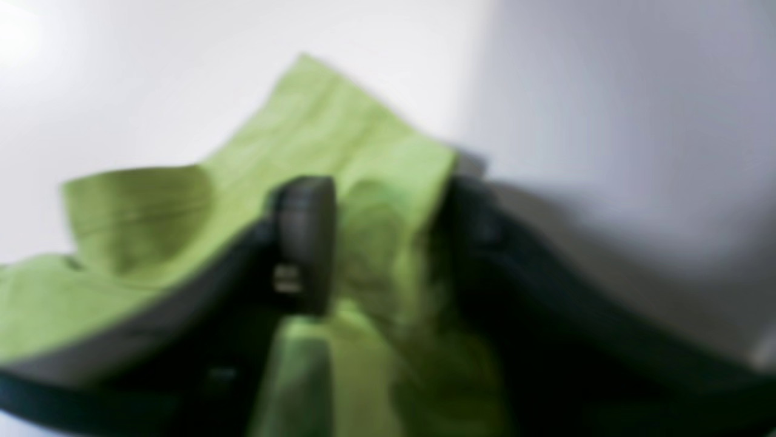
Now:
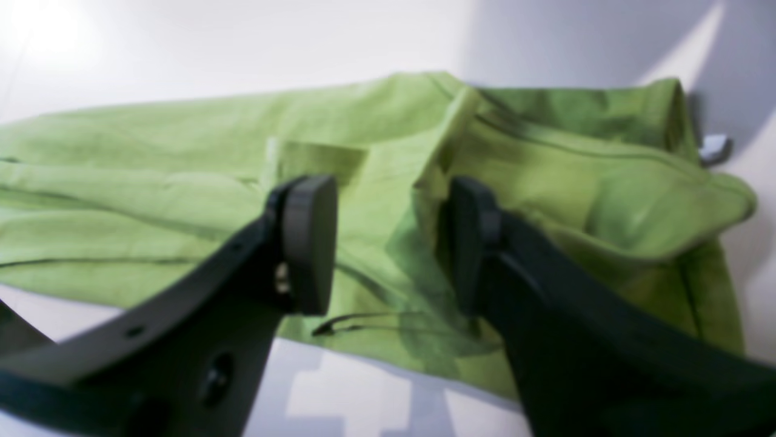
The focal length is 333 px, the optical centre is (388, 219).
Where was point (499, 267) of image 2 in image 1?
on the gripper
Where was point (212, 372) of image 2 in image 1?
on the gripper
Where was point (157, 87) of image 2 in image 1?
out of view
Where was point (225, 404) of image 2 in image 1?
on the gripper
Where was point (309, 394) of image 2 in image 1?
out of view
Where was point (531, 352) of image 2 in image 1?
on the gripper
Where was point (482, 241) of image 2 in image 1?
on the gripper
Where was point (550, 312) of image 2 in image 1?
on the gripper
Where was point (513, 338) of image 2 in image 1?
on the gripper
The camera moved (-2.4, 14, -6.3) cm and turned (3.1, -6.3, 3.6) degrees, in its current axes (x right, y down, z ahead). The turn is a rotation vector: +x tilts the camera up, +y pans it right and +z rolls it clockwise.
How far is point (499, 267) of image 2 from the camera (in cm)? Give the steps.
Same point in image 1: it moves with the camera, so can't triangulate
Depth ≈ 7.9 cm
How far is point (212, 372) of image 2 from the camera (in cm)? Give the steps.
Same point in image 1: it moves with the camera, so can't triangulate
Depth ≈ 6.5 cm
